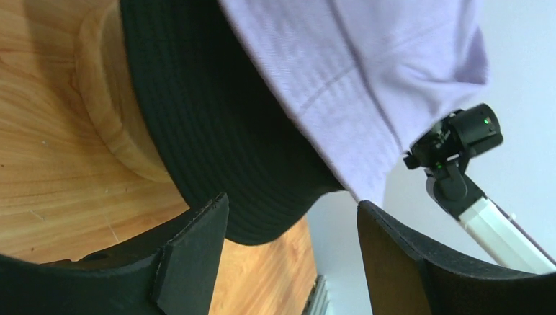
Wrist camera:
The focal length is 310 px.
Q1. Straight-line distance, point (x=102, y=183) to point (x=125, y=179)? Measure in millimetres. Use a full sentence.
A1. Taking depth into account, point (x=102, y=183) and point (x=125, y=179) are 21 millimeters apart.

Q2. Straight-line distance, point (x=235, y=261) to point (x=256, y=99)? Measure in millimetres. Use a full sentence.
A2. Taking depth into account, point (x=235, y=261) and point (x=256, y=99) are 253 millimeters apart.

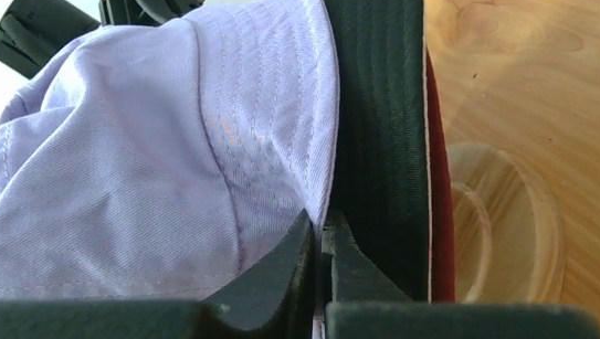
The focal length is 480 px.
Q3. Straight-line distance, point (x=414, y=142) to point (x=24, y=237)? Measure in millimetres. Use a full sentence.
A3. Taking depth into account, point (x=414, y=142) and point (x=24, y=237) are 128 millimeters apart.

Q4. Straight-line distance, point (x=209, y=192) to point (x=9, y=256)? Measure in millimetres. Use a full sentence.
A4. Taking depth into account, point (x=209, y=192) and point (x=9, y=256) are 65 millimeters apart.

